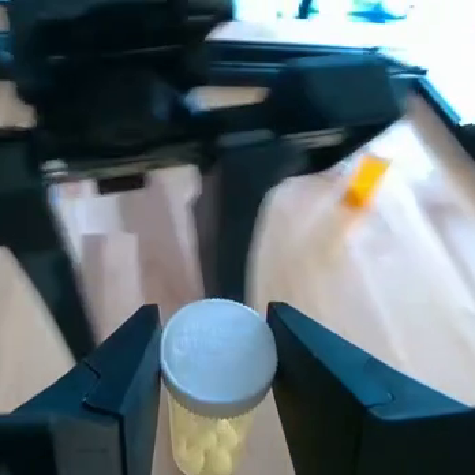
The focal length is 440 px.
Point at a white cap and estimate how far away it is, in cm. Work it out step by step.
Location: (219, 358)
Endpoints: (218, 299), (218, 416)
Size in the image = 416 - 299 = 117 px
Real size ≈ 2.6 cm
Depth = focal length × real size / size in the image = 440 × 2.6 / 117 = 9.8 cm
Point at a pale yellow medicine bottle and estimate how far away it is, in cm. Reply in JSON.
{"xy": [210, 410], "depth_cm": 9.0}
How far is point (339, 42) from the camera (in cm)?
58.6
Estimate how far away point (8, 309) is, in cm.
30.3
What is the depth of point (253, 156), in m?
0.157
